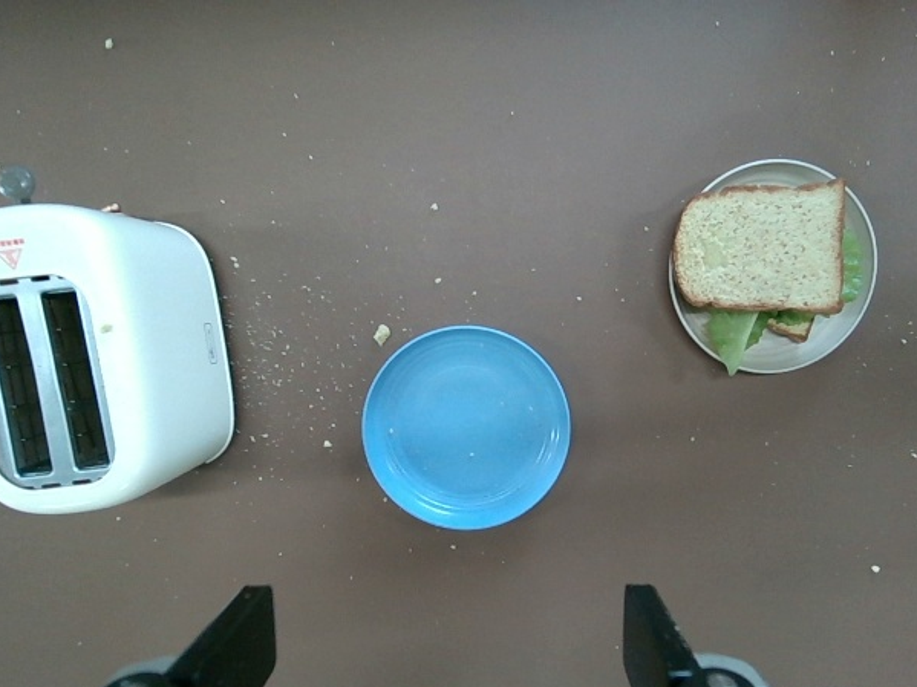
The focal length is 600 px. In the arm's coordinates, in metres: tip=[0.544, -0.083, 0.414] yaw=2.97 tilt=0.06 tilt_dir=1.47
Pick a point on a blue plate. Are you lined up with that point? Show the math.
Blue plate: pixel (464, 421)
Going straight down, the gripper lands at: (477, 375)
Gap right in the image ≈ -0.013 m
Gap up in the image ≈ -0.045 m
Image right, in the arm's axes = (cos(yaw), sin(yaw)) = (cos(2.97), sin(2.97)) = (-0.985, 0.171)
Image up, in the arm's axes = (-sin(yaw), cos(yaw)) = (-0.171, -0.985)
Move = gap right · image right + gap up · image up = -0.013 · (-0.985, 0.171) + (-0.045) · (-0.171, -0.985) = (0.020, 0.042) m
Goal = tip + move = (0.544, -0.083) + (0.020, 0.042) = (0.564, -0.041) m
Distance to move = √(0.020² + 0.042²) = 0.047 m
Lined up (within 0.02 m)? 0.047 ≥ 0.02, so no
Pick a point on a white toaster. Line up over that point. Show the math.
White toaster: pixel (114, 383)
Going straight down, the gripper lands at: (477, 375)
Gap right in the image ≈ -0.252 m
Gap up in the image ≈ 0.022 m
Image right, in the arm's axes = (cos(yaw), sin(yaw)) = (cos(2.97), sin(2.97)) = (-0.985, 0.171)
Image up, in the arm's axes = (-sin(yaw), cos(yaw)) = (-0.171, -0.985)
Move = gap right · image right + gap up · image up = -0.252 · (-0.985, 0.171) + 0.022 · (-0.171, -0.985) = (0.244, -0.065) m
Goal = tip + move = (0.544, -0.083) + (0.244, -0.065) = (0.788, -0.148) m
Distance to move = √(0.244² + (-0.065)²) = 0.253 m
Already lined up (within 0.02 m)? 0.253 ≥ 0.02, so no
